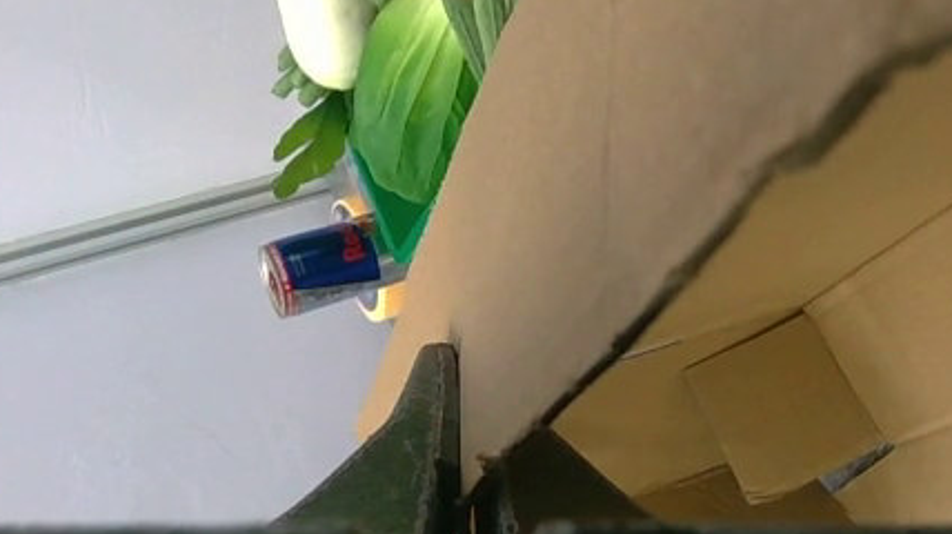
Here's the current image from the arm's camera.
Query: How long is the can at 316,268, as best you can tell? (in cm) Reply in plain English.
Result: It's 8.1 cm long.
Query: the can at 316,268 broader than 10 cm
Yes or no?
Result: No
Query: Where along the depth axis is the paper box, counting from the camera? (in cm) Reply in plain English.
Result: The camera is 7.0 cm from the paper box.
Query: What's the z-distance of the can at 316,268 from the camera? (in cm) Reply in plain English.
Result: Depth: 56.9 cm.
